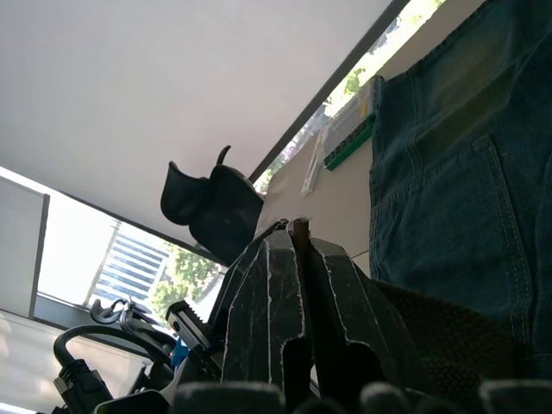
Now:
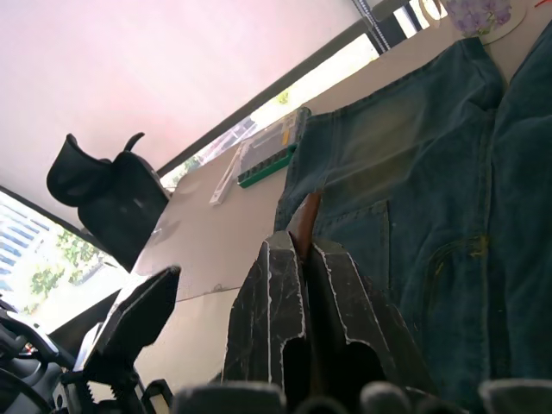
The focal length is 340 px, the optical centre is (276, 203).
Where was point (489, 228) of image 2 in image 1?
out of view
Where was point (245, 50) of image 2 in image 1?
[306, 40]
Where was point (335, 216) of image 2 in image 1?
[431, 169]
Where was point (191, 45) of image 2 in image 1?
[256, 52]
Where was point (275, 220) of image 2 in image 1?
[370, 191]
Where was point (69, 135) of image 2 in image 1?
[170, 163]
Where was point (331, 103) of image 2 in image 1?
[403, 63]
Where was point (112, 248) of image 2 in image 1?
[223, 258]
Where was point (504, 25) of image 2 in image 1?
out of view
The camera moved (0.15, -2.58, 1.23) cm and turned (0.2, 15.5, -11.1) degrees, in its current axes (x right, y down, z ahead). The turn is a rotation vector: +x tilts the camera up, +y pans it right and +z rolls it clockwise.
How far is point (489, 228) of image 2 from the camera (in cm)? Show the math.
Match in image 1: out of view, so can't triangulate
Estimated depth ~ 24.0 cm
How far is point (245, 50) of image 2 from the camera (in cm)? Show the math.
Match in image 1: (306, 40)
Lens distortion: small
Corrected for the turn = (306, 40) rotated by (-0.2, -15.5, 11.1) degrees = (245, 41)
Shift in y = 41 - 50 = -9 px, too small to triangulate
Estimated depth ~ 78.5 cm
